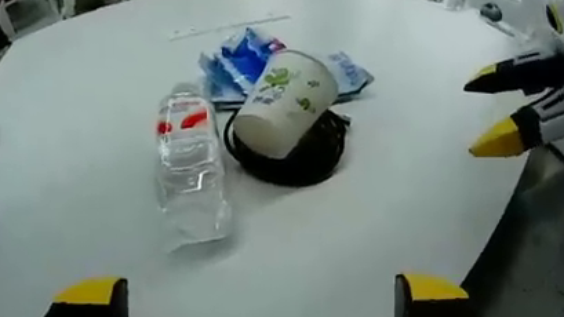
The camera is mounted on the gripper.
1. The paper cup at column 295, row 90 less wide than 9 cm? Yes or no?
yes
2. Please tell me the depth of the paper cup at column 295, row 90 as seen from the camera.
23.0 cm
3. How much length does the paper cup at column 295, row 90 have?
9.6 cm
